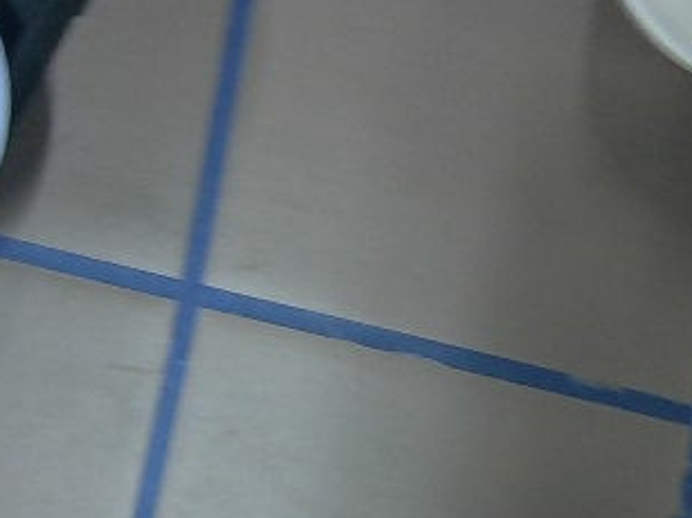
Please report the distance between the lens and point x=269, y=228. (Unit: inches) A rough figure will do.
Answer: 19 inches
Straight-line distance, point x=269, y=228 to point x=12, y=32 (inches)? A rough figure will do.
Answer: 5 inches
What is the depth value of point x=375, y=408 (inches)? A rough figure will do.
Answer: 19 inches
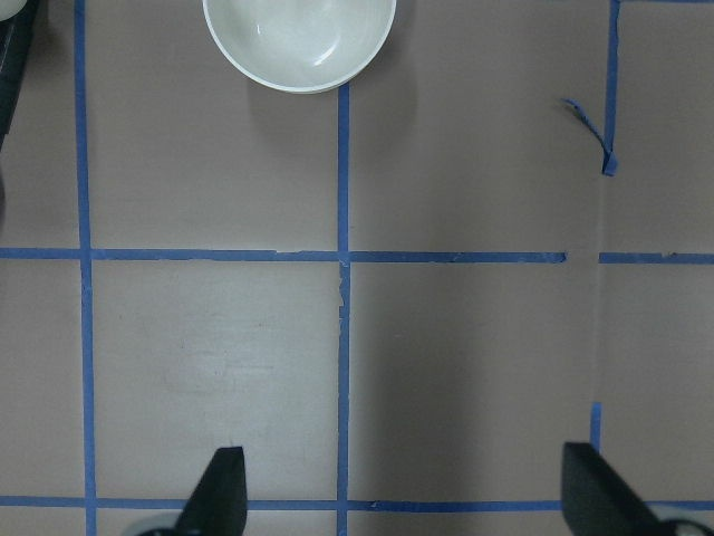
Please report the distance between the lens and point x=402, y=116. (Unit: inches) A rough figure will do.
Answer: 19 inches
Straight-line distance, point x=402, y=116 to point x=225, y=409 (inches)? A rough figure will do.
Answer: 13 inches
What is the depth value of point x=586, y=332 (inches)? A rough figure will do.
Answer: 19 inches
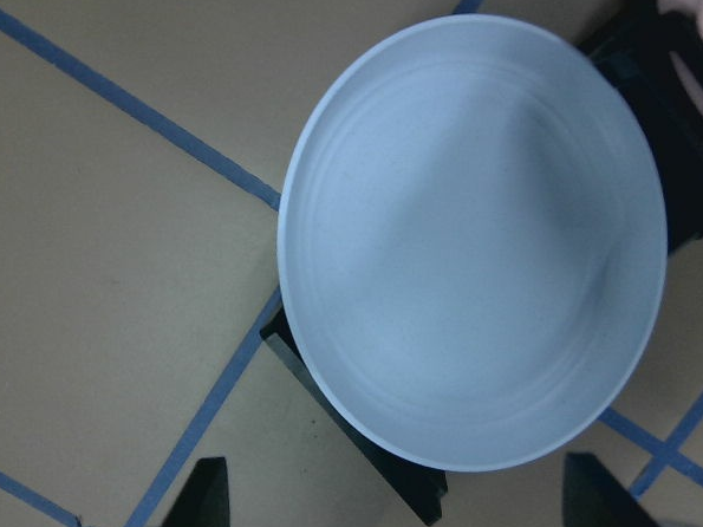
Please report the distance between the lens and point x=376, y=59. (Unit: inches) A rough figure will do.
Answer: 9 inches
Straight-line distance, point x=277, y=26 to point x=376, y=59 (inches)? A rough figure will do.
Answer: 4 inches
What is the depth value of point x=495, y=216 (inches)? A rough figure will do.
Answer: 11 inches
